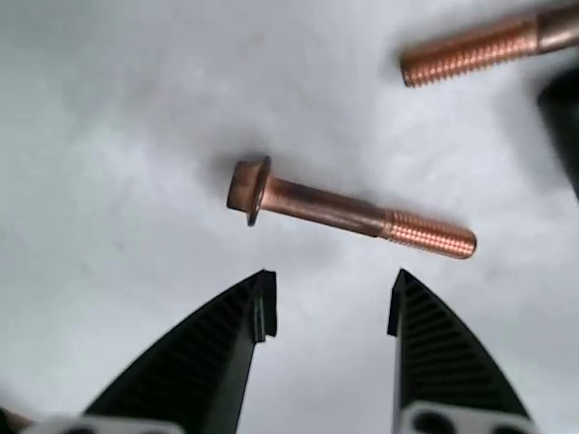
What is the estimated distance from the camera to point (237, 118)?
132mm

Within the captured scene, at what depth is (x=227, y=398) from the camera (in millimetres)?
95

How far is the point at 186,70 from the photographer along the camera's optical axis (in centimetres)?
12.7

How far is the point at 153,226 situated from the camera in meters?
0.16

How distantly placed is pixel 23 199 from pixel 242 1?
10.3cm

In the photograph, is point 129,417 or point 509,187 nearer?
point 129,417

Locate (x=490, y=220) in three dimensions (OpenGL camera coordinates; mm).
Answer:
(62, -1, -136)

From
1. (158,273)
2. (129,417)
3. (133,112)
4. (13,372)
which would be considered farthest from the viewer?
(13,372)

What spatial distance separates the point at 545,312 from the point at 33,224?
7.16 inches

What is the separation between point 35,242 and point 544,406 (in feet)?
0.67

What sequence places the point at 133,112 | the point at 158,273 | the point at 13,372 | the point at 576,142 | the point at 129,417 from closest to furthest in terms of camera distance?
the point at 129,417 → the point at 576,142 → the point at 133,112 → the point at 158,273 → the point at 13,372

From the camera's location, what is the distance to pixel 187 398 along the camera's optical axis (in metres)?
0.09

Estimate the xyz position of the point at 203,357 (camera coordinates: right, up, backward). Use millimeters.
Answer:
(-19, -31, -97)

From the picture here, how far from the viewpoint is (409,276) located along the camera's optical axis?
0.413 ft

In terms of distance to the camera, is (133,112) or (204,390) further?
(133,112)

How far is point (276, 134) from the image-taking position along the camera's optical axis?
0.13 m

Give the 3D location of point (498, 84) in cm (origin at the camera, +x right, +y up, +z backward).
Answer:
(5.5, 3.5, -11.7)

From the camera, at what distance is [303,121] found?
13.0cm

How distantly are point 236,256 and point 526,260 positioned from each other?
9.6 centimetres

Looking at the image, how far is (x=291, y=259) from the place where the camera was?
0.507ft

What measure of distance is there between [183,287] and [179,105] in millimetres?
70

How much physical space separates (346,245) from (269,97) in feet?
0.18

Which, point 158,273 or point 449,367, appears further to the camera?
point 158,273
